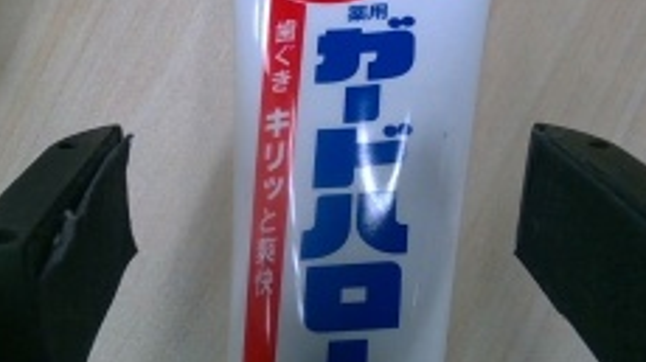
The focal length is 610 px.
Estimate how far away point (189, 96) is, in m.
0.148
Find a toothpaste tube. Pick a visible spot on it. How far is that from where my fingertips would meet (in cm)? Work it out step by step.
Where the fingertips would meet: at (319, 167), depth ≈ 11.4 cm
Toothpaste tube: at (363, 1), depth ≈ 12.8 cm
Ahead = object depth − fingertip depth = 12.8 − 11.4 = 1.4 cm
Right of the fingertips ≈ 1.1 cm
Down from the fingertips ≈ -3.4 cm
Straight-line distance = √(ahead² + right² + down²) = √(1.4² + 1.1² + (-3.4)²) = 3.8 cm
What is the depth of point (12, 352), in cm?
6.8
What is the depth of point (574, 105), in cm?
14.4
